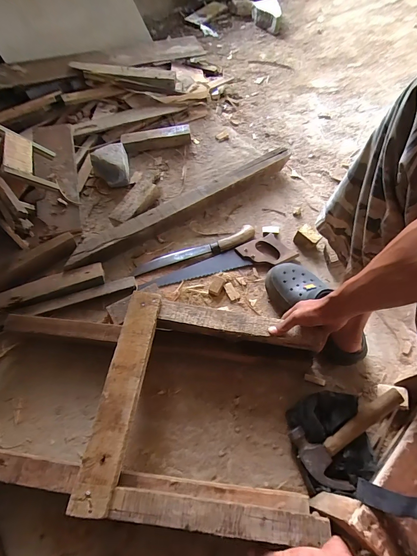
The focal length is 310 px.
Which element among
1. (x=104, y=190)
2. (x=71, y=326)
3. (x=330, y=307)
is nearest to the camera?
(x=330, y=307)

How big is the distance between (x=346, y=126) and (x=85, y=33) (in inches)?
41.76

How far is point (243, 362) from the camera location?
668 mm

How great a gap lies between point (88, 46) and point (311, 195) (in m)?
1.039

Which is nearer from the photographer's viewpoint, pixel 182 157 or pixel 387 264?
pixel 387 264

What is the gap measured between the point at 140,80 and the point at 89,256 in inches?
28.63

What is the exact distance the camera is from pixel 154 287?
754 millimetres

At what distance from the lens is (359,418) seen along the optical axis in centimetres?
56.7

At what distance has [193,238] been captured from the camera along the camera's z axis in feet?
2.852

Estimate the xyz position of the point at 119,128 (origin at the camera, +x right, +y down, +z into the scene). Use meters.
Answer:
(-0.306, -0.513, 1.049)

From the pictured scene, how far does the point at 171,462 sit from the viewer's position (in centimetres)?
59.0

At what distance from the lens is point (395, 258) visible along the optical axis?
1.215 feet

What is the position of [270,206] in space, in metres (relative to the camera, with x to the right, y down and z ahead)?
(0.187, -0.215, 0.919)

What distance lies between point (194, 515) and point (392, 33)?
7.944 feet

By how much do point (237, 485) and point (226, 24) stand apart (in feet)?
6.440

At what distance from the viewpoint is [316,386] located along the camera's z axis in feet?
2.120

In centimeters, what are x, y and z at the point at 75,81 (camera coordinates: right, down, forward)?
(-47.1, -69.3, 107.7)

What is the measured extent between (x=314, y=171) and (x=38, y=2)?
3.613 feet

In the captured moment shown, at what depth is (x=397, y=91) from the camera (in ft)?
4.411

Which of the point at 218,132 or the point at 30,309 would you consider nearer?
the point at 30,309

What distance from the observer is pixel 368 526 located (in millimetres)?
362

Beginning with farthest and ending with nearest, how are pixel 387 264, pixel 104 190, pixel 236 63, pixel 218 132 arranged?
1. pixel 236 63
2. pixel 218 132
3. pixel 104 190
4. pixel 387 264

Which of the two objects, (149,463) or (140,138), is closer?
(149,463)
